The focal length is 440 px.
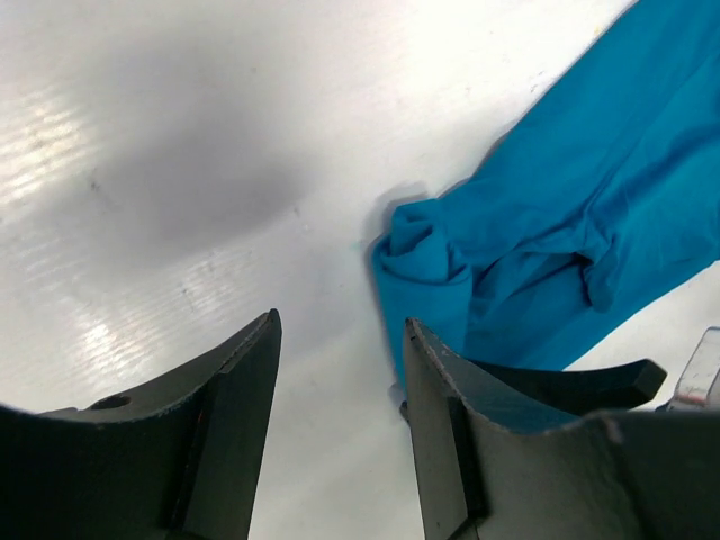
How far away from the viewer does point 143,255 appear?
18.9 centimetres

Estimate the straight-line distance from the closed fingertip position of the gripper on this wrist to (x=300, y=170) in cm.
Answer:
9.3

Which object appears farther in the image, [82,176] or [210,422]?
[82,176]

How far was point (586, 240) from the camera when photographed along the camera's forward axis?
300mm

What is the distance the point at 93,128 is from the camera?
0.549 feet

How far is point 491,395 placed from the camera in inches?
3.25

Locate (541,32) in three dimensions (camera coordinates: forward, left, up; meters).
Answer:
(0.251, -0.106, 0.139)

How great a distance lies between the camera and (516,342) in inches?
12.20

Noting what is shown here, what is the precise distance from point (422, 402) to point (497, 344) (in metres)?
0.21

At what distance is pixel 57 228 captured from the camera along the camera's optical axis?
0.562 ft

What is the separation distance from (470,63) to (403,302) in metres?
0.14

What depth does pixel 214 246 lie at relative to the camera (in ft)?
0.66

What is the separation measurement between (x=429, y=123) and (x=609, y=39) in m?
0.14

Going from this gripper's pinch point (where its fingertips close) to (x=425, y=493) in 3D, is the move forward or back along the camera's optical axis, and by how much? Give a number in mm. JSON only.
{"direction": "back", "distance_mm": 50}

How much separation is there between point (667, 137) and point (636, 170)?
4.0 centimetres

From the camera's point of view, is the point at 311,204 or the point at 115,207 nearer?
the point at 115,207

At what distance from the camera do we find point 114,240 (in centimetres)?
18.2

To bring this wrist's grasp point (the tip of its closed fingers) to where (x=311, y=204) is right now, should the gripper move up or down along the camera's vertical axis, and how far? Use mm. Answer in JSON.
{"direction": "up", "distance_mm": 52}

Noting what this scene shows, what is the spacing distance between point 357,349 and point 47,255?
15.8 centimetres

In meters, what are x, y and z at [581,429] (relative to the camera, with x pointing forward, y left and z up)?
(0.038, -0.019, -0.014)

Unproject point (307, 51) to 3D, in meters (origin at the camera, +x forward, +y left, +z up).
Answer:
(0.195, 0.023, 0.099)

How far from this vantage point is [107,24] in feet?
0.52

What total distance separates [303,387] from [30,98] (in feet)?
0.59

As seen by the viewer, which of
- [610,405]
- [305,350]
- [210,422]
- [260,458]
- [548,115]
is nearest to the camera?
[210,422]

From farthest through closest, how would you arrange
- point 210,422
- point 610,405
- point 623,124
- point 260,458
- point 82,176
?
point 623,124
point 610,405
point 82,176
point 260,458
point 210,422

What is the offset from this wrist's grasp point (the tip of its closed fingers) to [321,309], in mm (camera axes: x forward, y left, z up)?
(90, 14, -2)

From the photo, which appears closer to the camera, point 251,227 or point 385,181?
point 251,227
